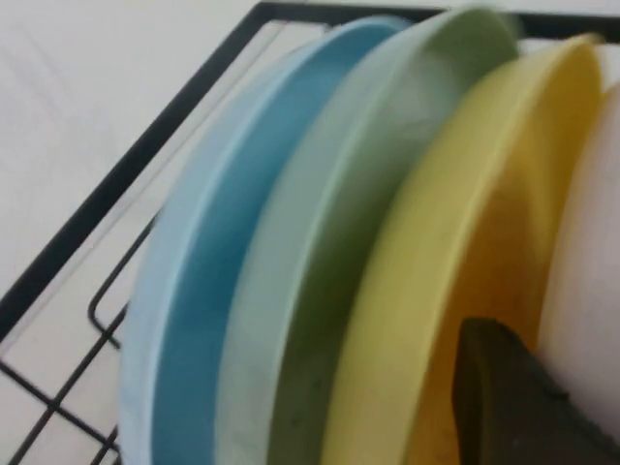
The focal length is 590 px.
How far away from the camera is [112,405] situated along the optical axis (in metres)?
0.348

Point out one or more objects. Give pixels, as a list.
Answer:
- pink plate (591, 252)
- yellow plate (436, 291)
